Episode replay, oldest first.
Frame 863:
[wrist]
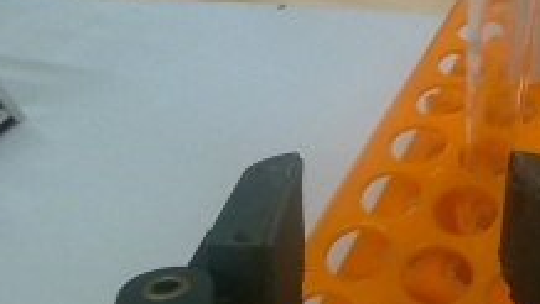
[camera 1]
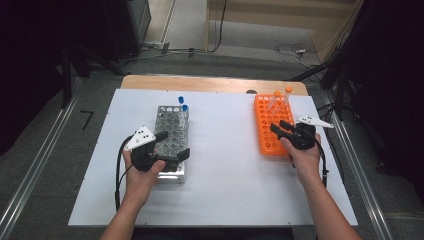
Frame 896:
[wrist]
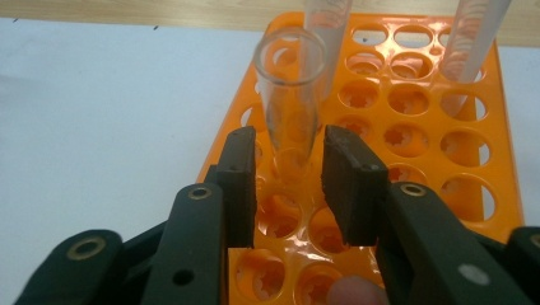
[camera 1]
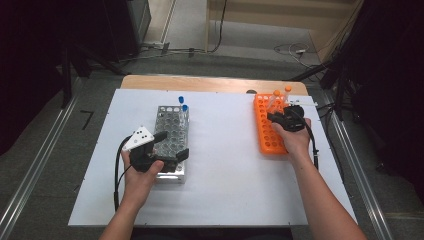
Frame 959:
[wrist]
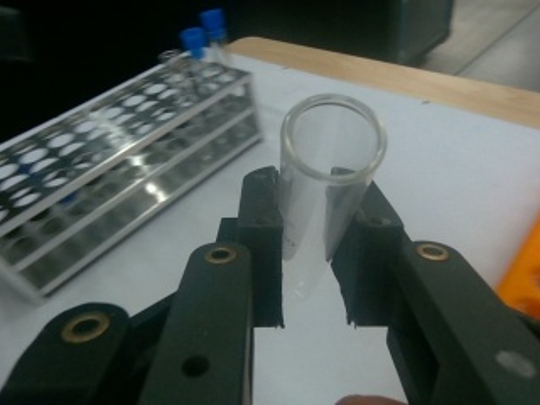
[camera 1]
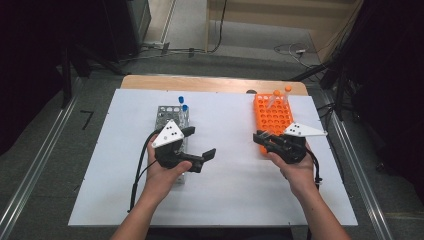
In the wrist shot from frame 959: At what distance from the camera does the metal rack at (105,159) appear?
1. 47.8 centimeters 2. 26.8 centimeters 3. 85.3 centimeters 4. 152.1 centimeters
2
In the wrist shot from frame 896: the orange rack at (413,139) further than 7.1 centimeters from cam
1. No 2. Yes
2
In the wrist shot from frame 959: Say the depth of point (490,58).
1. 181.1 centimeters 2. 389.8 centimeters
1
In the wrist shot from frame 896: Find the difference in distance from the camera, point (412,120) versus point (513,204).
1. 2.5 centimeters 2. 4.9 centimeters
1
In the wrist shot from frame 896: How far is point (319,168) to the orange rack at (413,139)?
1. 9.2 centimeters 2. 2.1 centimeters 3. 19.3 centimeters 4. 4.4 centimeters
4
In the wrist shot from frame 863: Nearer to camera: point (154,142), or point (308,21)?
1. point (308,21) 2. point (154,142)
2
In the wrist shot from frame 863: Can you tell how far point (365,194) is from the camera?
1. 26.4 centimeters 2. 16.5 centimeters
2
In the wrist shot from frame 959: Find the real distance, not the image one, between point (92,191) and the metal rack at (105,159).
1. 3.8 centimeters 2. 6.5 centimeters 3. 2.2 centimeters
1
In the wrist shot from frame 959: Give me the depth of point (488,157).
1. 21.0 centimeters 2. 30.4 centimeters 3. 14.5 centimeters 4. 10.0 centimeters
2
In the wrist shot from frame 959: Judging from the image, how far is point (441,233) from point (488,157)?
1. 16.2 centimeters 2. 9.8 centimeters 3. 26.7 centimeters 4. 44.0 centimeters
2
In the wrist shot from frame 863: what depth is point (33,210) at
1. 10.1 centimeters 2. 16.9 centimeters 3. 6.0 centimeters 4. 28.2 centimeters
4
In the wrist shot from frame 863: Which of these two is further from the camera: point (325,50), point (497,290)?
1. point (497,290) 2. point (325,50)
2
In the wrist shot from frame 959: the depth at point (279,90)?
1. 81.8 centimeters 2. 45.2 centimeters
2
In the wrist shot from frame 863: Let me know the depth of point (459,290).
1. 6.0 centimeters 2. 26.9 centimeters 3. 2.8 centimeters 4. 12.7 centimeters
4
